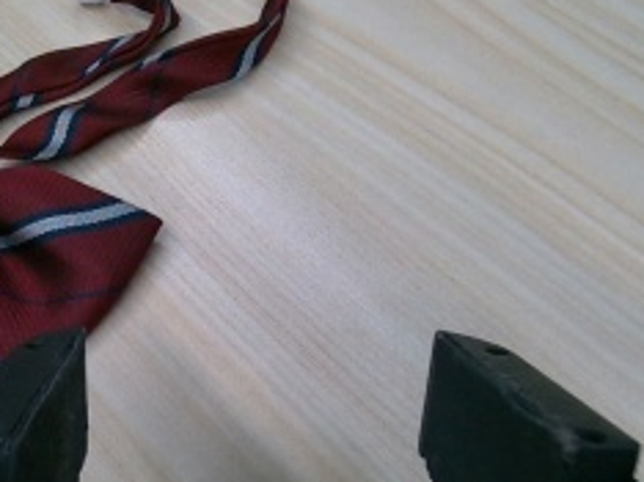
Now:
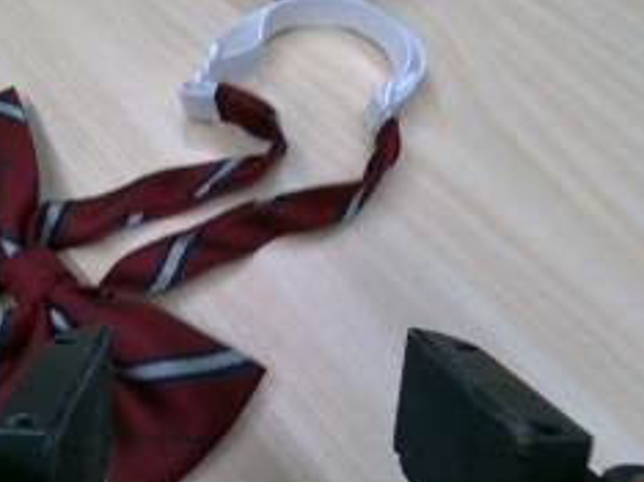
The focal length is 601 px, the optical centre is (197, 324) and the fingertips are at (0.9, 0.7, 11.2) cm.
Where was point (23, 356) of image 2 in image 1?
out of view
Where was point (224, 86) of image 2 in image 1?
out of view
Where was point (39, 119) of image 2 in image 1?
out of view
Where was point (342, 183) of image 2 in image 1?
[231, 36]
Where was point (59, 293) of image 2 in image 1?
out of view
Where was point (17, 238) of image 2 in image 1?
out of view
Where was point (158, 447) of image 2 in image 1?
[50, 308]
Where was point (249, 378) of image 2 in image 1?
[144, 228]
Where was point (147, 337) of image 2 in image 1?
[34, 197]
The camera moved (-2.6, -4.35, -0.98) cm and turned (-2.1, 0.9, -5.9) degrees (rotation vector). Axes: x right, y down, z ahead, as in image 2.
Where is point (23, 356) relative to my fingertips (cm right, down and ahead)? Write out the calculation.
In image 1: out of view, so can't triangulate
Depth by eye: about 15.5 cm
Right of the camera = (x - centre x) * depth / focal length = (23 - 197) * 15.5 / 601 = -4.5 cm
Down from the camera = (y - centre y) * depth / focal length = (356 - 324) * 15.5 / 601 = 0.8 cm
Offset = (right, down, depth) - fingertips = (-4.5, 0.8, 15.5) - (0.9, 0.7, 11.2) = (-5.4, 0.1, 4.3) cm
Between the fingers? no
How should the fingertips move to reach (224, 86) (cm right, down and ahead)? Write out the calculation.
In image 1: out of view, so can't triangulate
Depth by eye: about 18.2 cm
Right of the camera = (x - centre x) * depth / focal length = (224 - 197) * 18.2 / 601 = 0.8 cm
Down from the camera = (y - centre y) * depth / focal length = (86 - 324) * 18.2 / 601 = -7.2 cm
Offset = (right, down, depth) - fingertips = (0.8, -7.2, 18.2) - (0.9, 0.7, 11.2) = (-0.1, -7.9, 7.0) cm
Between the fingers? no
